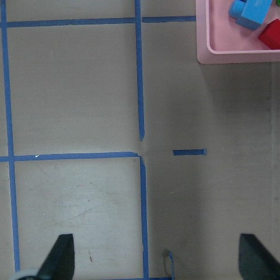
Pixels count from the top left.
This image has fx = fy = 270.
Distance from the end of the fingers to the blue block located at [250, 11], please. Give it in meters.

0.431

You're looking through the wrist camera. How would you move to aim straight at the red block located at [277, 34]? Give it in meters. Positive means right and up.

(0.220, 0.201)

Would the red block located at [277, 34] remain out ahead of the end effector after it moves 0.53 metres forward? Reply YES or NO.

NO

